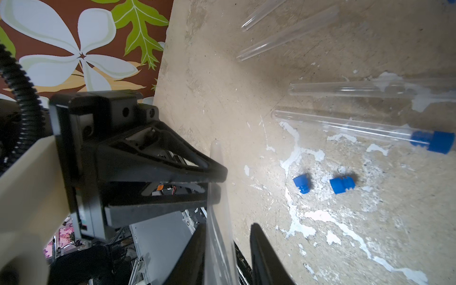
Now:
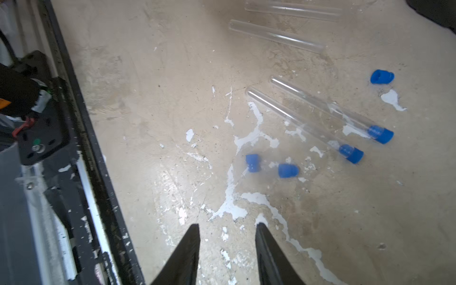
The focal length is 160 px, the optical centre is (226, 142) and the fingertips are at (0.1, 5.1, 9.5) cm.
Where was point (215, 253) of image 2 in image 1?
[299, 266]
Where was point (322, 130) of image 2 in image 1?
[376, 119]
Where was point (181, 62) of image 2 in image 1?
[220, 113]
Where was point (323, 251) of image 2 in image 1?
[427, 273]
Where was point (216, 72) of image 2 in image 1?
[245, 107]
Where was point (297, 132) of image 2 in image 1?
[342, 134]
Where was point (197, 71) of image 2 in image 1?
[232, 115]
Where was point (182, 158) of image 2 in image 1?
[248, 190]
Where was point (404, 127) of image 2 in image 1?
out of view
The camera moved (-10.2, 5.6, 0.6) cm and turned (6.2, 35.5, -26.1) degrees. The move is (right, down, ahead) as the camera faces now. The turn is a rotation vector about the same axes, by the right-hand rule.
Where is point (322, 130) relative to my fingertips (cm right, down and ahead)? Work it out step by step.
Same point in image 1: (376, 119)
Lens distortion: small
Corrected for the turn = (376, 119) rotated by (-6.2, -35.5, 26.1) degrees = (243, 172)
Shift in x = 243 - 322 = -79 px
Pixels from centre = 243 - 226 = 17 px
Depth = (focal length · move right - pixels from centre · move ahead) / shift = (160 · (-10.2) - 17 · 0.6) / (-79) = (-1632 - 10.2) / (-79) = -1642.2 / (-79) = 20.8 cm
Right of the camera ≈ 12.4 cm
Down from the camera ≈ -1.4 cm
Offset = (right, down, depth) - fingertips = (12.4, -1.4, 20.8) - (0.1, 5.1, 9.5) = (12.3, -6.5, 11.3) cm
Between the fingers? no
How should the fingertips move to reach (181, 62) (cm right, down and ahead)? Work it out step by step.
Same point in image 1: (220, 113)
Lens distortion: small
Corrected for the turn = (220, 113) rotated by (-6.2, -35.5, 26.1) degrees = (122, 101)
Shift in x = 122 - 181 = -59 px
Pixels from centre = 122 - 226 = -104 px
Depth = (focal length · move right - pixels from centre · move ahead) / shift = (160 · (-10.2) - (-104) · 0.6) / (-59) = (-1632 - (-62.4)) / (-59) = -1569.6 / (-59) = 26.6 cm
Right of the camera ≈ -7.6 cm
Down from the camera ≈ -12.3 cm
Offset = (right, down, depth) - fingertips = (-7.6, -12.3, 26.6) - (0.1, 5.1, 9.5) = (-7.7, -17.4, 17.1) cm
Between the fingers? no
